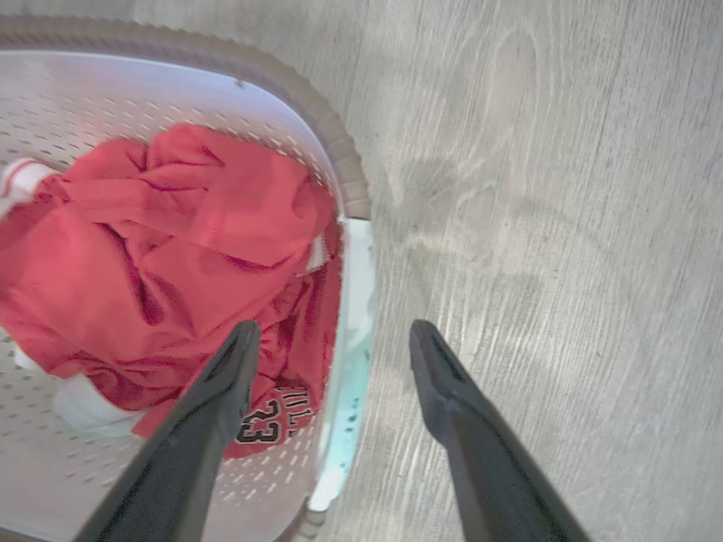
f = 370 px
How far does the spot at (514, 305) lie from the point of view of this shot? 28.4 cm
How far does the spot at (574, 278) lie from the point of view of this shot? 28.2 cm
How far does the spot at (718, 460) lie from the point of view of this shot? 29.0 cm
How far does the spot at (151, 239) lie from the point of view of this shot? 20.9 cm
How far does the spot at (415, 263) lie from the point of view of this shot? 28.2 cm
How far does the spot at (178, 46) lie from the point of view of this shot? 13.4 cm
